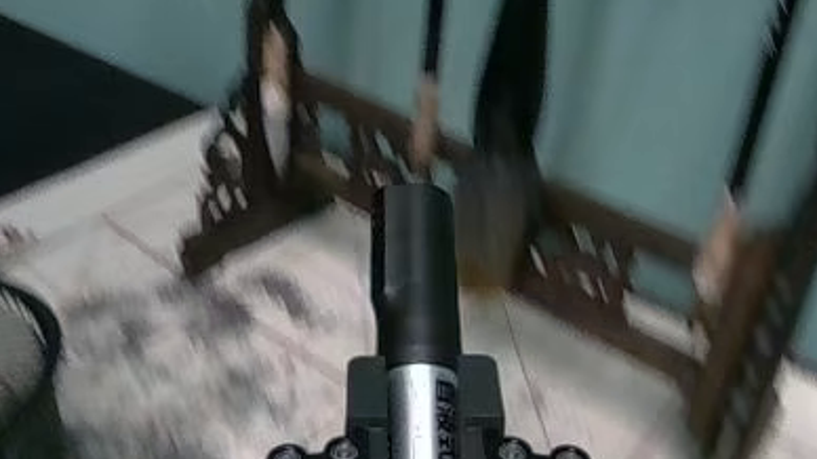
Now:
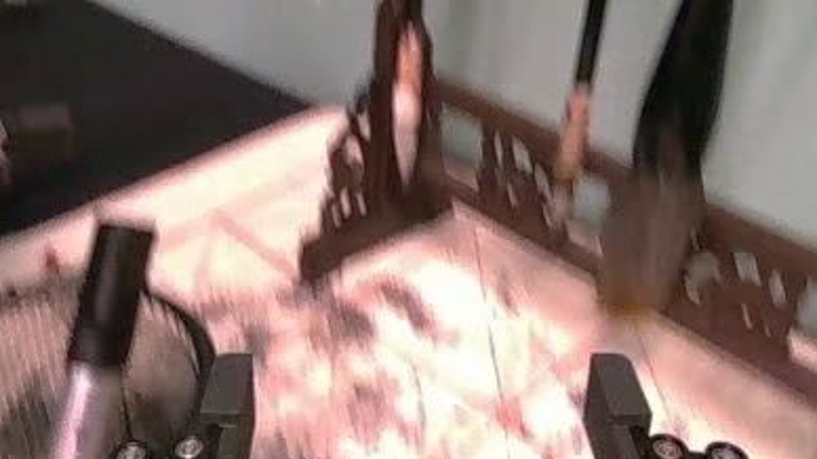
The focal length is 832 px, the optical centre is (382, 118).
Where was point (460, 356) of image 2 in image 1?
[333, 340]
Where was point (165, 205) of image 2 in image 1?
[49, 209]
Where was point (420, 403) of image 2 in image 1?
[292, 385]
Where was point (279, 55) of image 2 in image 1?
[172, 59]
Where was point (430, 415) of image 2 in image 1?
[301, 396]
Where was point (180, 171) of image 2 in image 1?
[65, 174]
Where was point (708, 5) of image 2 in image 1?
out of view
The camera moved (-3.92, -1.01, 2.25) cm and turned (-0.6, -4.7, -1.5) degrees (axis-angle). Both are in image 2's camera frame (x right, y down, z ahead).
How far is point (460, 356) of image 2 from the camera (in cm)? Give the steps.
Same point in image 1: (333, 340)
Lens distortion: small
Corrected for the turn = (333, 340) rotated by (0.6, 4.7, 1.5) degrees = (396, 330)
Shift in x = 396 - 460 = -64 px
Pixels from centre = 396 - 382 = 14 px
Depth = (focal length * move right - pixels from centre * move ahead) / shift = (832 * (-3.92) - 14 * 2.25) / (-64) = (-3261.44 - 31.5) / (-64) = -3292.94 / (-64) = 51.5 cm
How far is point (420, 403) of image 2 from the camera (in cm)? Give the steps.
Same point in image 1: (292, 385)
Lens distortion: small
Corrected for the turn = (292, 385) rotated by (0.6, 4.7, 1.5) degrees = (354, 372)
Shift in x = 354 - 420 = -66 px
Pixels from centre = 354 - 382 = -28 px
Depth = (focal length * move right - pixels from centre * move ahead) / shift = (832 * (-3.92) - (-28) * 2.25) / (-66) = (-3261.44 - (-63)) / (-66) = -3198.44 / (-66) = 48.5 cm
